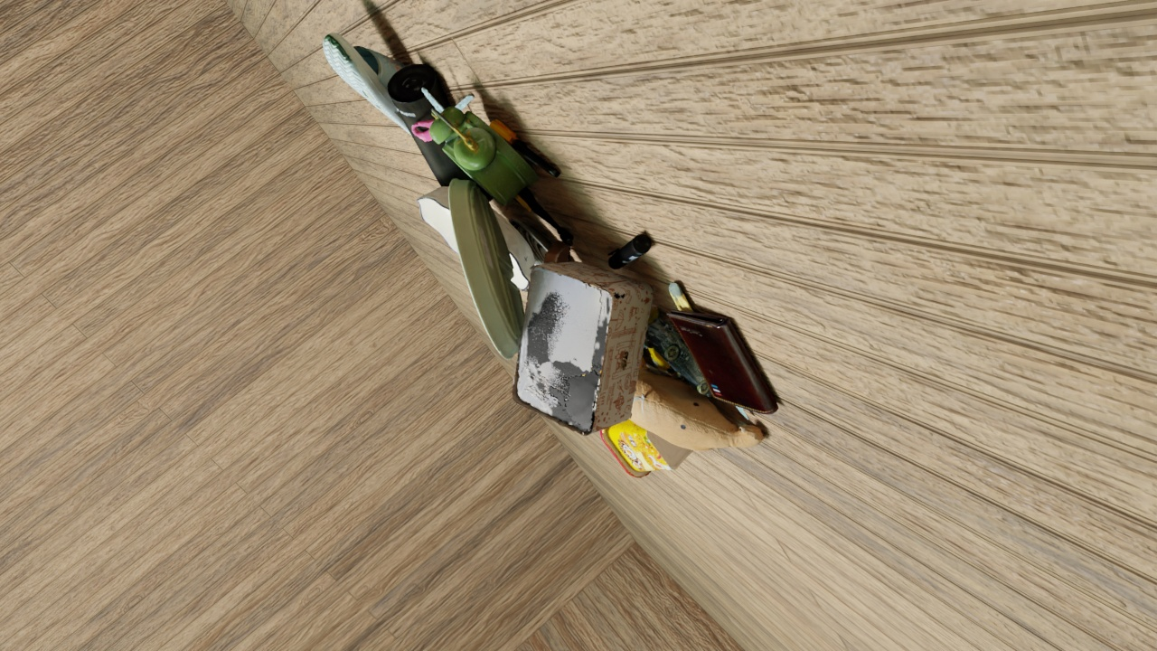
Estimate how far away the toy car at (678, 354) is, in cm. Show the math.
Edge pixels: (656, 315), (711, 396)
True size across the line of sight: about 11.4 cm
Apparent size = sqrt((711 - 656)^2 + (396 - 315)^2) = 98 px
Focal length: about 830 px
Depth = focal length * true size / apparent size = 830 * 11.4 / 98 = 96.6 cm
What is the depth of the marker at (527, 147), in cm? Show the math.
Edge pixels: (490, 121), (558, 176)
True size across the line of sight: about 10.2 cm
Apparent size = sqrt((558 - 490)^2 + (176 - 121)^2) = 87 px
Depth = focal length * true size / apparent size = 830 * 10.2 / 87 = 97.3 cm
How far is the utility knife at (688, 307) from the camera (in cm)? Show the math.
Edge pixels: (674, 280), (747, 420)
True size across the line of sight: about 17.3 cm
Apparent size = sqrt((747 - 674)^2 + (420 - 280)^2) = 158 px
Depth = focal length * true size / apparent size = 830 * 17.3 / 158 = 90.9 cm
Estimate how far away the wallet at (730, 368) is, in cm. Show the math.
Edge pixels: (667, 313), (777, 411)
True size across the line of sight: about 15.3 cm
Apparent size = sqrt((777 - 667)^2 + (411 - 313)^2) = 147 px
Depth = focal length * true size / apparent size = 830 * 15.3 / 147 = 86.4 cm
